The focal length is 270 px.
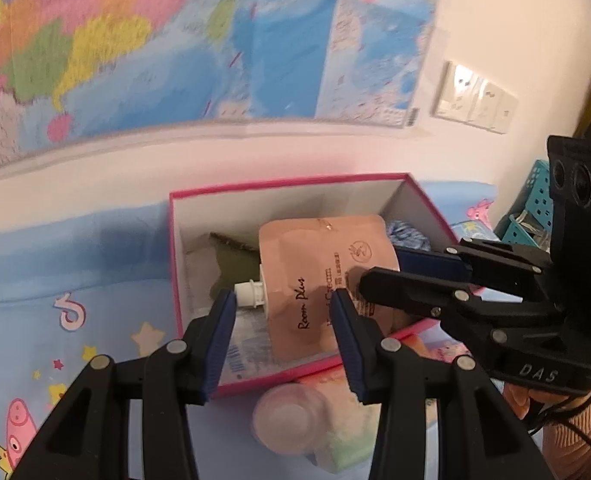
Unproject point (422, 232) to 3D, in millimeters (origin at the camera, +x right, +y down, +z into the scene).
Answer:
(159, -8, 304)

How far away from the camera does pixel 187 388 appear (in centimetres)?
6.3

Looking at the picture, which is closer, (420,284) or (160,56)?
(420,284)

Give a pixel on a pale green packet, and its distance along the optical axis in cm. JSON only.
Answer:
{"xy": [349, 445], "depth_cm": 14.8}

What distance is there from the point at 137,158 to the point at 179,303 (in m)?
0.164

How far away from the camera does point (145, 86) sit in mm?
180

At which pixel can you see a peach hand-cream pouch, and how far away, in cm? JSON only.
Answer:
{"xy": [319, 286], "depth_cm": 12.5}

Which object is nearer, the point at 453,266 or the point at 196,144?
the point at 453,266

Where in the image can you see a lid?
(289, 420)

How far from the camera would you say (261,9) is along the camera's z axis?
16.3cm

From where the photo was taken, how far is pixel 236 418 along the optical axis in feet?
0.641

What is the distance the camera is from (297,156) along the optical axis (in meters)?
0.299

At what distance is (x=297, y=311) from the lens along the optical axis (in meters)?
0.122

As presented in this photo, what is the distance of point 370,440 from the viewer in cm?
15.2

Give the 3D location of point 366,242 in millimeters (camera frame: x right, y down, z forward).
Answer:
(37, 1, 134)

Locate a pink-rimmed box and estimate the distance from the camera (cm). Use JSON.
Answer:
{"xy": [250, 185], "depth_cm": 24.9}

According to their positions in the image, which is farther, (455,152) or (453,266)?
(455,152)

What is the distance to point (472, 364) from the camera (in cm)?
6.3

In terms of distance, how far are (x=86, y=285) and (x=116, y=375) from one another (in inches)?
10.68

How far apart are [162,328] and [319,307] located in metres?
0.196

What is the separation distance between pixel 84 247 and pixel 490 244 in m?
0.392
